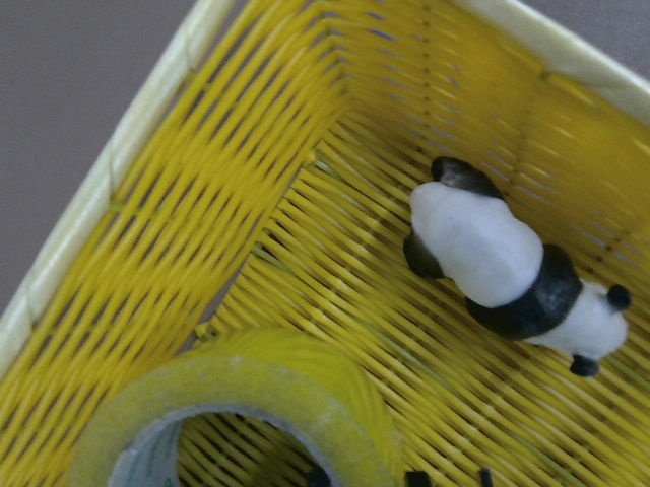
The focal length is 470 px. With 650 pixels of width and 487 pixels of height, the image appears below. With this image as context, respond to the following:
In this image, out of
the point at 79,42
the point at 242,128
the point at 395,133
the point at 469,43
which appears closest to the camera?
the point at 469,43

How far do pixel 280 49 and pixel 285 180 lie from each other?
5.2 centimetres

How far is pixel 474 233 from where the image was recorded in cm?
14.3

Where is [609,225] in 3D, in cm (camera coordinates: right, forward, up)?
(9.8, 16.1, 0.6)

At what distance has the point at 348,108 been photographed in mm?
184

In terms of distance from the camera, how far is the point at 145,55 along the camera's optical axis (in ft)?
0.666

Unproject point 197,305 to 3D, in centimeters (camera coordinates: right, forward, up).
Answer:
(-5.2, 19.2, -2.6)

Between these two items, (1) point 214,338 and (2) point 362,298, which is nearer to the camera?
(1) point 214,338

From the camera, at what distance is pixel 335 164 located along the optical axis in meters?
0.189

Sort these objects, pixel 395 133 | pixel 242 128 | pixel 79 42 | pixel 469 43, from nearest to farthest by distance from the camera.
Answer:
pixel 469 43
pixel 242 128
pixel 395 133
pixel 79 42

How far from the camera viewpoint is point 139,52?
0.203 metres

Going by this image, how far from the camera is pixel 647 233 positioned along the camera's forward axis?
152 millimetres

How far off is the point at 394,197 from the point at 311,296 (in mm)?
52

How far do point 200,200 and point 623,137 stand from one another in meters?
0.131

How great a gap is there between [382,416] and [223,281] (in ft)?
0.272

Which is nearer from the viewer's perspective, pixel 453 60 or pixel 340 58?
pixel 453 60

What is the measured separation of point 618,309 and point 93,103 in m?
0.218

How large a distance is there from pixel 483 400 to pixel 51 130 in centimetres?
21.8

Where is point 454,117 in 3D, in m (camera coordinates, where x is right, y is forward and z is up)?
(0.045, 0.163, 0.043)

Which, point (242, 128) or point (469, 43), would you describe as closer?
point (469, 43)

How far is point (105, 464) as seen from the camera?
14.4 centimetres

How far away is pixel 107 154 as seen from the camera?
0.445 feet

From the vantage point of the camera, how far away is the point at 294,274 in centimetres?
19.3
